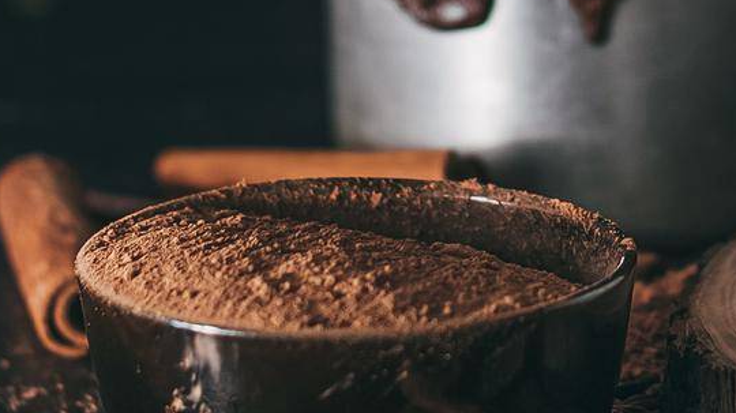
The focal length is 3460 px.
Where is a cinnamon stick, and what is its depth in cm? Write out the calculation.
Position in the image: (290, 164)
Edge pixels: (154, 166), (449, 160)
Span in the image = √((449 - 154)² + (166 - 160)²) = 295 px
True span ≈ 6.6 cm
Distance from the camera = focal length × true span / span in the image = 3460 × 6.6 / 295 = 77.4 cm
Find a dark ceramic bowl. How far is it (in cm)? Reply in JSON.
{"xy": [370, 385], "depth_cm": 61.9}
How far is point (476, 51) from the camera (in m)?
0.75
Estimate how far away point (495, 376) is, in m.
0.63
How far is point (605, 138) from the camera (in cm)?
74.3
